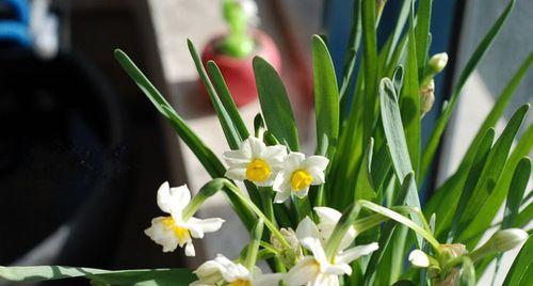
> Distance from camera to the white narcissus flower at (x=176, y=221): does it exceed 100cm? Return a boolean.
false
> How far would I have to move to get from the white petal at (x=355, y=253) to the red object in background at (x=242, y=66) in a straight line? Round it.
75cm
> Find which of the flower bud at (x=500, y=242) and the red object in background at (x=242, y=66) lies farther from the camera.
the red object in background
